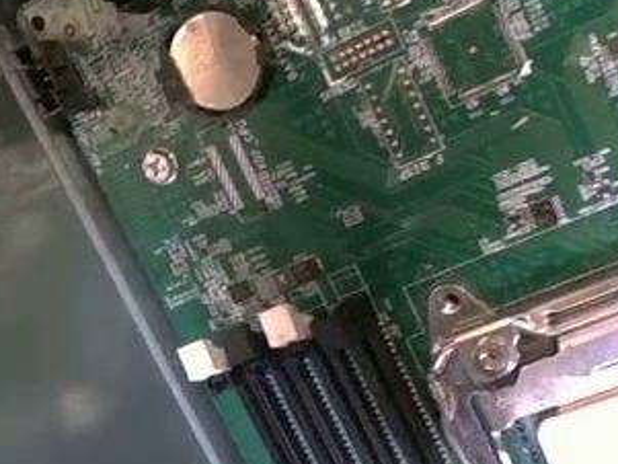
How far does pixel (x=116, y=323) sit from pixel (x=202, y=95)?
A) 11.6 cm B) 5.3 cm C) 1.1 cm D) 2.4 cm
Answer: B
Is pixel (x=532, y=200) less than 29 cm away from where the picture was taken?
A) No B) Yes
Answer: B
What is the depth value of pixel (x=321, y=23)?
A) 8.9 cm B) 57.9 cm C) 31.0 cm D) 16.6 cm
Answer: D
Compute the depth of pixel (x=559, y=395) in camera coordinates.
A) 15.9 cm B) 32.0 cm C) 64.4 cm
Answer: A
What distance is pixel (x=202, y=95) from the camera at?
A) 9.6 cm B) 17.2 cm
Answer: B
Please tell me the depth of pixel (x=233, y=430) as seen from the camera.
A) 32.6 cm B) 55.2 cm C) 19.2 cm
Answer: C
